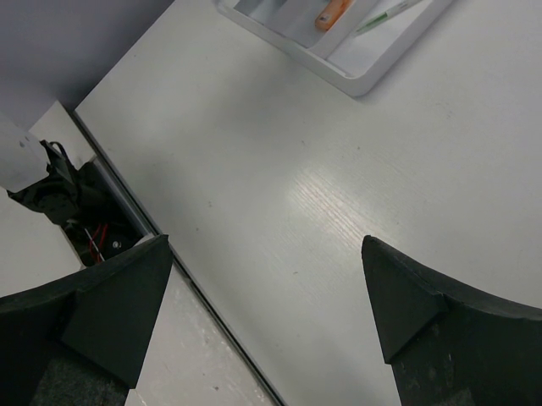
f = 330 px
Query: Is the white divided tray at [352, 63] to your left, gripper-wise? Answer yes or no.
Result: No
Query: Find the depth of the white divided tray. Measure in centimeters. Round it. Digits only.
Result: 46
